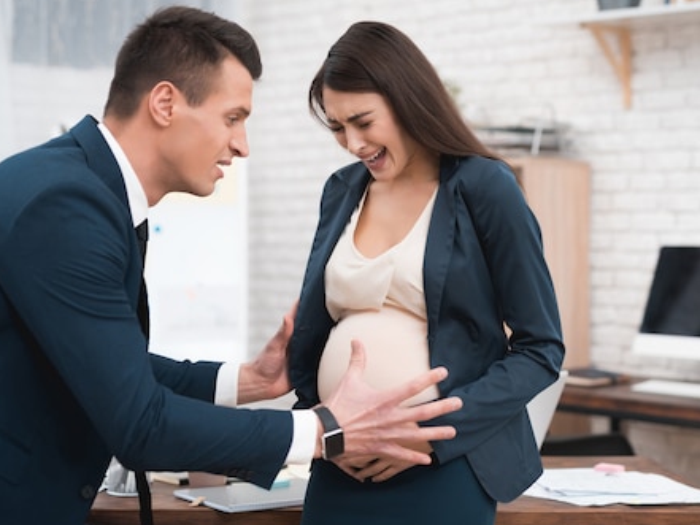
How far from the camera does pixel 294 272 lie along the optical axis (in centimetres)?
608

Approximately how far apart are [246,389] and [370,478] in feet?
1.09

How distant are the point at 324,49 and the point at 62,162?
13.9 feet

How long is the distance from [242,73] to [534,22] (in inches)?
119

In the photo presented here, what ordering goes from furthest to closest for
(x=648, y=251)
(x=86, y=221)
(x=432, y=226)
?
(x=648, y=251) → (x=432, y=226) → (x=86, y=221)

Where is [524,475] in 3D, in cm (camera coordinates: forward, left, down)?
(223, -29, 36)

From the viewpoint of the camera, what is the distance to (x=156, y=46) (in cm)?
199

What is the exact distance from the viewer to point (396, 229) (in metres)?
2.30

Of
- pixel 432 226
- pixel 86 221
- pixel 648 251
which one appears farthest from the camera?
pixel 648 251

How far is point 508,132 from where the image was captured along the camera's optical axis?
4960 millimetres

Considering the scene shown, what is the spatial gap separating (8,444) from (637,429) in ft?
11.2

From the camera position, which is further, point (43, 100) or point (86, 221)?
point (43, 100)

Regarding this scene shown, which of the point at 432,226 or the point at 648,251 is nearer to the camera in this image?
the point at 432,226

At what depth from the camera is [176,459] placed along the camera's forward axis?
73.6 inches

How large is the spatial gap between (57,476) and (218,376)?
0.53 metres

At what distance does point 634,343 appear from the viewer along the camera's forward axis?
4840 mm

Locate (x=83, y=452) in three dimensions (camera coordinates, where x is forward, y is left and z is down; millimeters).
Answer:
(1948, 388, 278)

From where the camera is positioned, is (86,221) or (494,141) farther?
(494,141)

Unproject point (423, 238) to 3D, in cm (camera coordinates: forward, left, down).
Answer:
(222, -12, -4)

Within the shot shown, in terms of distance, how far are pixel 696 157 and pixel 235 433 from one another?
10.4 feet

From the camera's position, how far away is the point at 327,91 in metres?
2.27

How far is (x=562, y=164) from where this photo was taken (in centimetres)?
486

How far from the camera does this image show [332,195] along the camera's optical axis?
2429 mm
